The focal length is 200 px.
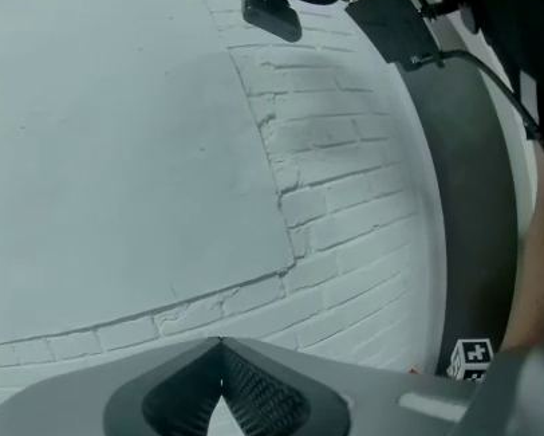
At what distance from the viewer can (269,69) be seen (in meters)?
0.369

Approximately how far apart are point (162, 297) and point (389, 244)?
0.489 metres

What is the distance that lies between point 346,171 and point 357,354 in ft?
1.388

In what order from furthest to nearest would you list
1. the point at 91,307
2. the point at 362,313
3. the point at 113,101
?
the point at 362,313
the point at 113,101
the point at 91,307

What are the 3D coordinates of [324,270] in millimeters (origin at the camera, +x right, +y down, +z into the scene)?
(106, 100, 392)

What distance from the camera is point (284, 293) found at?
361 millimetres

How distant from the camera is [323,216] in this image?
1.290ft

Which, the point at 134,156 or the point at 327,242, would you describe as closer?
the point at 134,156

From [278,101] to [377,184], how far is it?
0.272 metres

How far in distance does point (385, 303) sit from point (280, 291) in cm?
28.7

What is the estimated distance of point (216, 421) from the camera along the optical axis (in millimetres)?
303

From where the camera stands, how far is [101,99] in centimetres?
25.7

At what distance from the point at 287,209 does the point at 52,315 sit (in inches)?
19.10

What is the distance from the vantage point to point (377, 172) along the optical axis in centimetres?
44.7

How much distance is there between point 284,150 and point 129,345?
0.458 m

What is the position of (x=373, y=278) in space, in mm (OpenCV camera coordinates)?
(232, 130, 436)

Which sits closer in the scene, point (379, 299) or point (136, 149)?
point (136, 149)

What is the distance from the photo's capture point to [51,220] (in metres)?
0.221

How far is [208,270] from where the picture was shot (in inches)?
12.26

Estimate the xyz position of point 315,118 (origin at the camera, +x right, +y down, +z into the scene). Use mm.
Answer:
(90, -197, 397)

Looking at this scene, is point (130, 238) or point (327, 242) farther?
point (327, 242)

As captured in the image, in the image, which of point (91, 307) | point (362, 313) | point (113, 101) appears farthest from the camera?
point (362, 313)

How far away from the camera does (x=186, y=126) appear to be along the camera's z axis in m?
0.309
